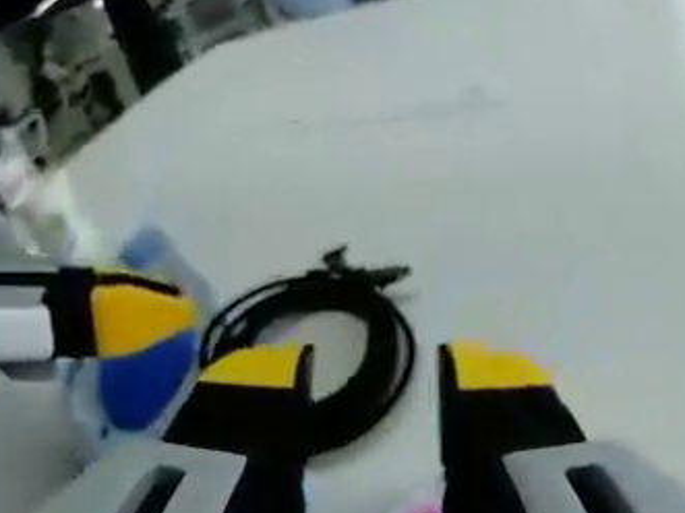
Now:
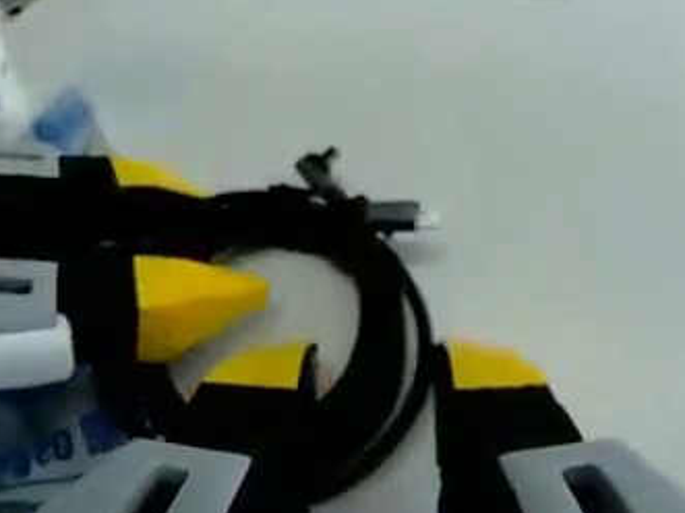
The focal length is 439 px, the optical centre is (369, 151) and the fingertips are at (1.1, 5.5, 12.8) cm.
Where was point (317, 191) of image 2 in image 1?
[334, 270]
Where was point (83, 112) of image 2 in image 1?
[164, 244]
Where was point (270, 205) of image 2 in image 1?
[306, 284]
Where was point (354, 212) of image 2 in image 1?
[359, 276]
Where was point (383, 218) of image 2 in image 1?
[376, 274]
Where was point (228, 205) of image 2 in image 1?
[281, 287]
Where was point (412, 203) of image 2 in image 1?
[404, 267]
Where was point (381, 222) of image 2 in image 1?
[375, 278]
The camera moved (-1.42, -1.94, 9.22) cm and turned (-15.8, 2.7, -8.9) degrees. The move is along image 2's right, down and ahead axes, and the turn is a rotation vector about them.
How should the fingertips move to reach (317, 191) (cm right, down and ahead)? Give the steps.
Same point in image 1: (334, 270)
Lens distortion: too large to triangulate
Estimated depth ≈ 15.5 cm
Right of the camera = (x - centre x) · depth / focal length = (317 - 369) · 15.5 / 439 = -1.8 cm
Down from the camera = (y - centre y) · depth / focal length = (191 - 151) · 15.5 / 439 = 1.4 cm
Offset = (right, down, depth) - fingertips = (-1.8, 1.4, 15.5) - (1.1, 5.5, 12.8) = (-2.9, -4.1, 2.7) cm
Is that point where the fingertips would close? no
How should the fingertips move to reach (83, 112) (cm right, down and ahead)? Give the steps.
Same point in image 1: (164, 244)
Lens distortion: too large to triangulate
Estimated depth ≈ 21.0 cm
Right of the camera ≈ -16.2 cm
Down from the camera ≈ -2.2 cm
Offset = (right, down, depth) - fingertips = (-16.2, -2.2, 21.0) - (1.1, 5.5, 12.8) = (-17.3, -7.7, 8.2) cm
Is that point where the fingertips would close? no
